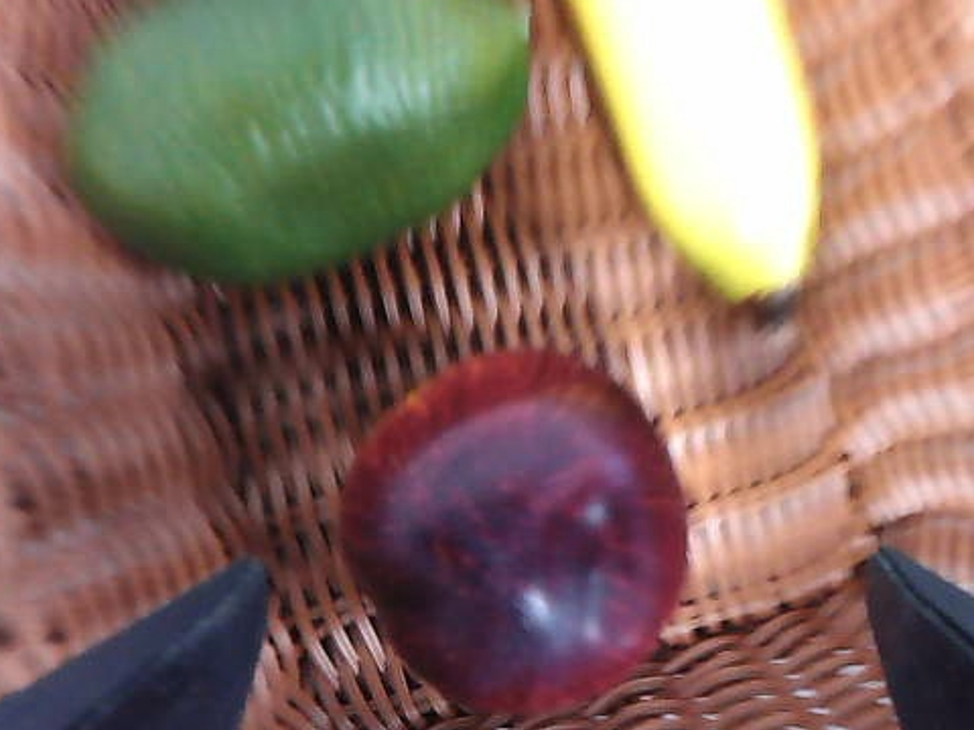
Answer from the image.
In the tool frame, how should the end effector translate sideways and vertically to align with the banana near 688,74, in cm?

In the gripper's own frame, pointing the fingers straight at the banana near 688,74 calls for a shift of 2.2 centimetres to the right and 6.0 centimetres up.

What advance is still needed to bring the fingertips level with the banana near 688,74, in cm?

8.3 centimetres more.

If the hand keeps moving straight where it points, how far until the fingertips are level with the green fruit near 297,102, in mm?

It's 56 millimetres.

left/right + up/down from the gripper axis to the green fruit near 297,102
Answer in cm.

Move the gripper 4.7 centimetres to the left and 5.7 centimetres up.

